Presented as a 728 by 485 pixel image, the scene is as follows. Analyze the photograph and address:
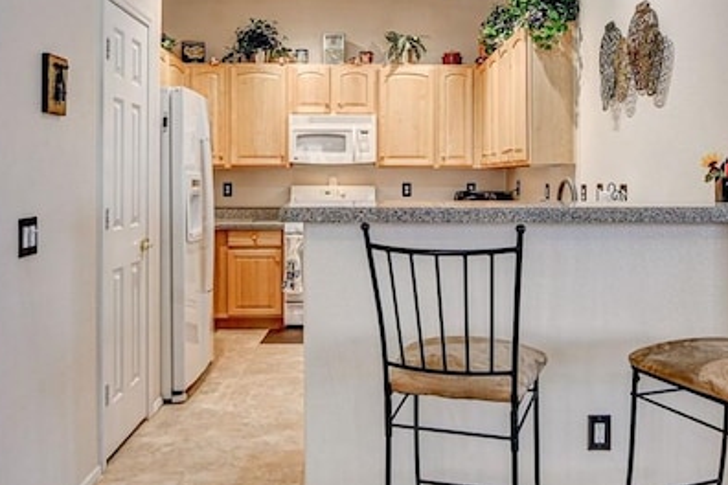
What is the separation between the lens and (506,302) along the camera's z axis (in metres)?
2.21

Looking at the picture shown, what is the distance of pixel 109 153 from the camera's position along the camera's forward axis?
2.88 meters

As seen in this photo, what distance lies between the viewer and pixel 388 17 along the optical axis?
5822 millimetres

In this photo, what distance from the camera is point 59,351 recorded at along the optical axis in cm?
243

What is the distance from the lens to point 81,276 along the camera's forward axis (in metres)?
2.62

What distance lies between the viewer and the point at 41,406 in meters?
2.29

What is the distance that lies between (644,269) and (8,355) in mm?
2068

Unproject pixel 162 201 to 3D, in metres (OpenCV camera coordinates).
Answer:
(-1.11, -0.23, 3.64)

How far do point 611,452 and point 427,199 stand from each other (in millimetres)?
3928

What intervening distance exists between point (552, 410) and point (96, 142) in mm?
2066

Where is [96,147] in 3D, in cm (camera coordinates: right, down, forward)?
(-111, -40, 272)

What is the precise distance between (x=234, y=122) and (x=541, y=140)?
2746mm

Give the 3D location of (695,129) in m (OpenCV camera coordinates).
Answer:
(1.35, -0.46, 2.60)

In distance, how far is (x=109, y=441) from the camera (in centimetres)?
293

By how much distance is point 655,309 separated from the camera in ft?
7.33

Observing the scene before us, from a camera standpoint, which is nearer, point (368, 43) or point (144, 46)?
point (144, 46)

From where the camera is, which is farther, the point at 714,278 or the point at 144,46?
the point at 144,46

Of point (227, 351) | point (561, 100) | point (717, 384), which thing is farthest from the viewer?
point (227, 351)

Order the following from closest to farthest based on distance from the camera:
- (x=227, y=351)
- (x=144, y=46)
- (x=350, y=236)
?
(x=350, y=236) → (x=144, y=46) → (x=227, y=351)

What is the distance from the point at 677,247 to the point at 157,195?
259 cm

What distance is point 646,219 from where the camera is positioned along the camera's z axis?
2.10 metres

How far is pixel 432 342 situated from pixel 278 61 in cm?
416

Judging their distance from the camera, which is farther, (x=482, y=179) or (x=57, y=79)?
(x=482, y=179)
